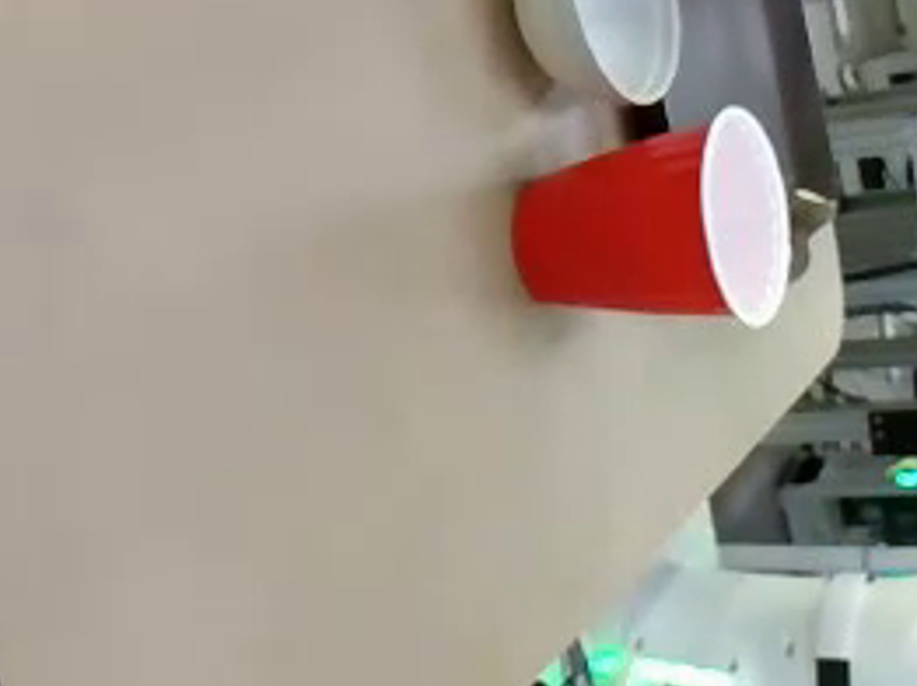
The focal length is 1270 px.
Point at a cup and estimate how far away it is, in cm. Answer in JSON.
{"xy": [666, 225], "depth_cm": 53.4}
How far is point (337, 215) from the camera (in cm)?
48.5
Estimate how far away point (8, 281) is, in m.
0.36
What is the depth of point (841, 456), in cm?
301.1
